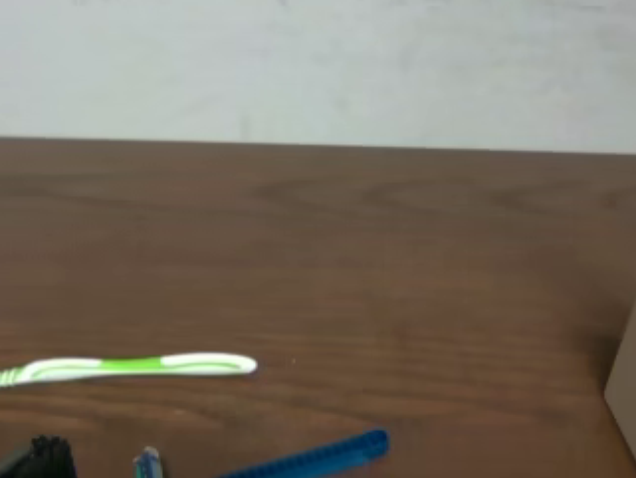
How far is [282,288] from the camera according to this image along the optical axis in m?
0.423

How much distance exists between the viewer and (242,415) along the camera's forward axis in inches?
13.01

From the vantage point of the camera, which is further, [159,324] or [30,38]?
[30,38]

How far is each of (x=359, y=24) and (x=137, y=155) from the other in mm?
230

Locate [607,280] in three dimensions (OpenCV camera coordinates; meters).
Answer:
(0.204, 0.029, 0.438)

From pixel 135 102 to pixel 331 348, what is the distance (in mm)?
346

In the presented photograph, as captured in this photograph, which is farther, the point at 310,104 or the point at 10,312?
the point at 310,104

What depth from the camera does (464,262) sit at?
1.483ft

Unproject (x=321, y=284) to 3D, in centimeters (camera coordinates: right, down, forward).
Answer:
(0.3, 3.0, 42.8)

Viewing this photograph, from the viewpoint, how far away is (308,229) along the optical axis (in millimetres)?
489

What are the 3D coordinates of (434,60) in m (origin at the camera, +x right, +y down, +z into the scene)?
(0.107, -0.163, 0.580)

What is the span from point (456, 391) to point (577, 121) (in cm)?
37.4

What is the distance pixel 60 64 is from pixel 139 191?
0.497ft

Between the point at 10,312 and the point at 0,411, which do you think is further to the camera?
the point at 10,312

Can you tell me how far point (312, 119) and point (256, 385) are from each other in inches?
12.86

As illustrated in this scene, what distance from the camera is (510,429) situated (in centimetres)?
32.3

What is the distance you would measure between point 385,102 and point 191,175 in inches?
7.51

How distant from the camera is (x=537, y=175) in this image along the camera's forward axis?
57.6cm

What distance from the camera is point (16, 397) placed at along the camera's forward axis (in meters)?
0.339

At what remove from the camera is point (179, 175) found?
1.835ft

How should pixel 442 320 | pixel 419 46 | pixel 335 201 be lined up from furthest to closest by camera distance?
pixel 419 46, pixel 335 201, pixel 442 320

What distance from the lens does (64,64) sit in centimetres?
58.7

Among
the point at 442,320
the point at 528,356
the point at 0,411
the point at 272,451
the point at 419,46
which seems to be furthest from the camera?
the point at 419,46
